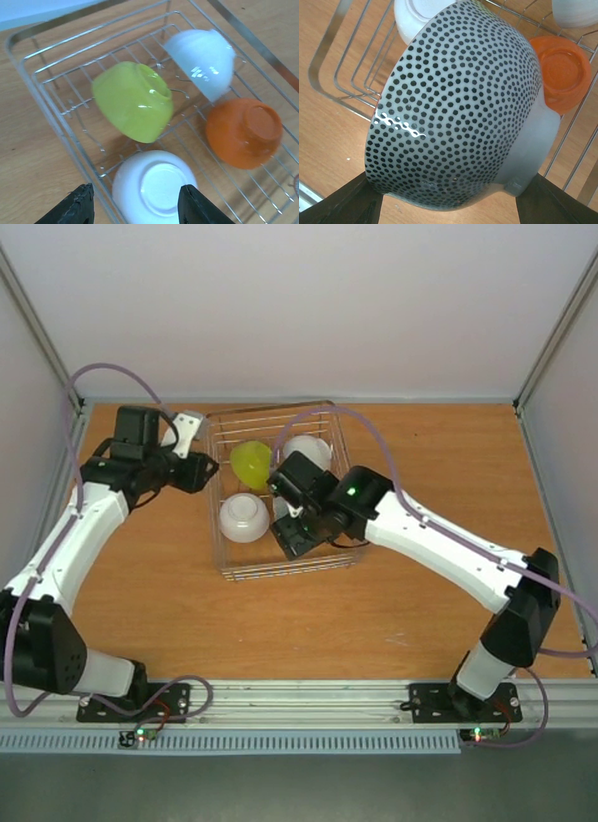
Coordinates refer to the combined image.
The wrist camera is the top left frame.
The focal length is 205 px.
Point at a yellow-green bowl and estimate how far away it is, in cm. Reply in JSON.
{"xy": [132, 100], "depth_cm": 22.4}
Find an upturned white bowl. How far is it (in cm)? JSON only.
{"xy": [154, 190], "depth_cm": 22.9}
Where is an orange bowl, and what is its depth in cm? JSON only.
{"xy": [243, 133], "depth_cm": 27.9}
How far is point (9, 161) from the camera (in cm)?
29.3
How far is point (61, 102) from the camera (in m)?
0.333
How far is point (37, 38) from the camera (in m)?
0.376
